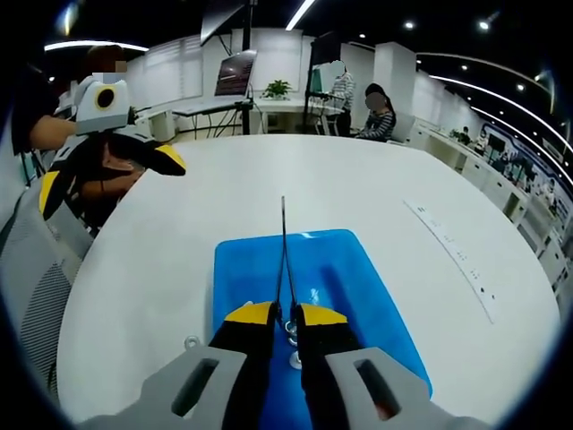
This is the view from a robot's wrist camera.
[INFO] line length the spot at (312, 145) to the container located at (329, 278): 46.4 cm
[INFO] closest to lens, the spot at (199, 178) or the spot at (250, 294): the spot at (250, 294)
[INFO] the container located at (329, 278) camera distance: 18.5 cm
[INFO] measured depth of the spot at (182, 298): 15.5 cm
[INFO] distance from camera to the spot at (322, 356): 5.6 cm
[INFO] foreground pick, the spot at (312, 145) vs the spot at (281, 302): the spot at (281, 302)
